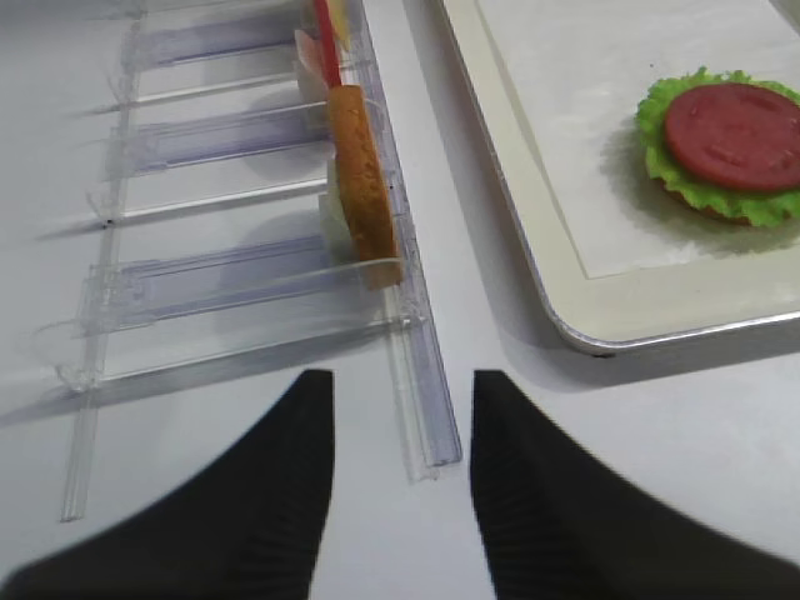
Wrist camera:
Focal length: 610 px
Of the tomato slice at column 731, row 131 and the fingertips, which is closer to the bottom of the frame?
The fingertips.
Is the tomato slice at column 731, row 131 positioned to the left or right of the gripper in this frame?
right
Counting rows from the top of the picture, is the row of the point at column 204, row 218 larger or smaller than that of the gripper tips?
Smaller.
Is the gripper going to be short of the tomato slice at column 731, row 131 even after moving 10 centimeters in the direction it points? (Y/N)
Y.
